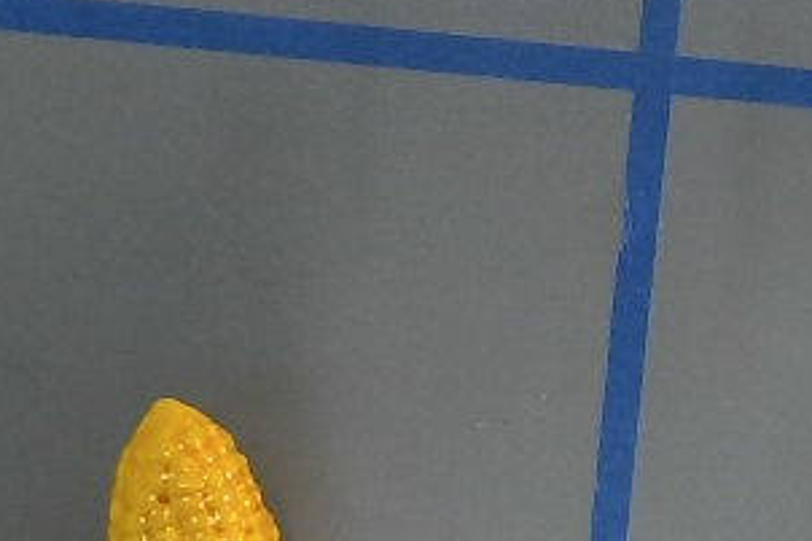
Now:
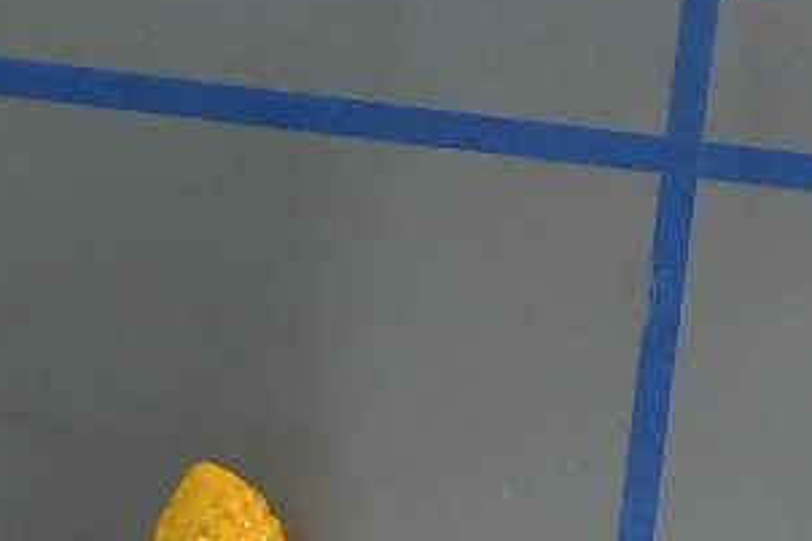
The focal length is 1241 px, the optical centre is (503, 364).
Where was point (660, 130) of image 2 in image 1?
[632, 45]
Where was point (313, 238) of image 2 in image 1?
[274, 166]
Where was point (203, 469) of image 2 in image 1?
[164, 405]
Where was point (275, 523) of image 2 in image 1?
[241, 460]
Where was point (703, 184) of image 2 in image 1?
[677, 101]
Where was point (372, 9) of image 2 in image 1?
out of view
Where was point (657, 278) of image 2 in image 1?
[631, 200]
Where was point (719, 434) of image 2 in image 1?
[699, 360]
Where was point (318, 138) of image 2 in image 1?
[277, 62]
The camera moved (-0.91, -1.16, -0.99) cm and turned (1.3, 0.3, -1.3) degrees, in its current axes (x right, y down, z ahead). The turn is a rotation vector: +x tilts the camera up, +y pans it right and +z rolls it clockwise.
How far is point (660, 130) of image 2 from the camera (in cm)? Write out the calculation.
Match in image 1: (632, 45)
Lens distortion: small
With the camera's turn undone = (632, 45) rotated by (-1.3, -0.3, 1.3) degrees = (632, 78)
Shift in y = 78 - 130 = -52 px
Pixels from centre = 78 - 364 = -286 px
Depth = (focal length * move down - pixels from centre * move ahead) / shift = (1241 * (-1.16) - (-286) * (-0.99)) / (-52) = (-1439.56 - 283.14) / (-52) = -1722.7 / (-52) = 33.1 cm
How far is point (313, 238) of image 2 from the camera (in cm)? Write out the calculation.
Match in image 1: (274, 166)
Lens distortion: small
With the camera's turn undone = (274, 166) rotated by (-1.3, -0.3, 1.3) degrees = (272, 189)
Shift in y = 189 - 238 = -49 px
Pixels from centre = 189 - 364 = -175 px
Depth = (focal length * move down - pixels from centre * move ahead) / shift = (1241 * (-1.16) - (-175) * (-0.99)) / (-49) = (-1439.56 - 173.25) / (-49) = -1612.81 / (-49) = 32.9 cm
